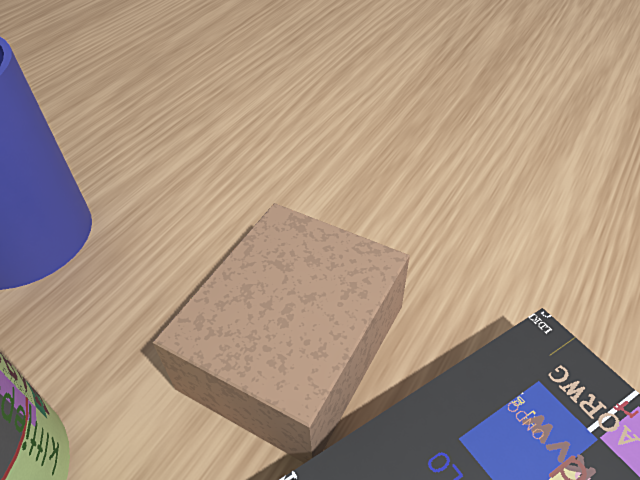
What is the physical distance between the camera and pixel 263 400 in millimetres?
179

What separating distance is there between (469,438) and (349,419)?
50 mm

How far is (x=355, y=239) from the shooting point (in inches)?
8.88

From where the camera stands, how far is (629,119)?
1.120ft

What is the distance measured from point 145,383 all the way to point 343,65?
0.883 feet

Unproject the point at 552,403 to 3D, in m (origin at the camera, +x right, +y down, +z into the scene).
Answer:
(0.083, 0.058, 0.190)

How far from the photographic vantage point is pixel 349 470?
176 mm

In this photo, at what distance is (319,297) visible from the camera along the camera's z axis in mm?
206

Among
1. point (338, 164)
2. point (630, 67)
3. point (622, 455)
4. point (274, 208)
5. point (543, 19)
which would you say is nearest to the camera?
point (622, 455)

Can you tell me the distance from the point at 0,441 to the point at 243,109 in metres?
0.254

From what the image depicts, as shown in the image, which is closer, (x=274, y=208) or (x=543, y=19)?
(x=274, y=208)

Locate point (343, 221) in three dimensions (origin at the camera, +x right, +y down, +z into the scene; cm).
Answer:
(1.3, -1.0, 28.7)

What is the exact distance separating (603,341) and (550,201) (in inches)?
3.48

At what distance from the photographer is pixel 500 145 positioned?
32.7 centimetres

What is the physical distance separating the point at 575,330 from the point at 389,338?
0.083 meters

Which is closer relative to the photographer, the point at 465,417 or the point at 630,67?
the point at 465,417

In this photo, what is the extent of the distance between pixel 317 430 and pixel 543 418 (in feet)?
0.259

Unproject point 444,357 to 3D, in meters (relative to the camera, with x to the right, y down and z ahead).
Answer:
(0.054, 0.051, 0.231)

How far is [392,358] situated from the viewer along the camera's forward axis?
231 millimetres

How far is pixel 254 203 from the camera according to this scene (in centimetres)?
29.8

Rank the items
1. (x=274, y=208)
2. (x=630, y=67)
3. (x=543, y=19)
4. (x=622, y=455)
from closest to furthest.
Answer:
(x=622, y=455), (x=274, y=208), (x=630, y=67), (x=543, y=19)

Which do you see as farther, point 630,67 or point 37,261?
point 630,67

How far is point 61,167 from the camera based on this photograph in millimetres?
257
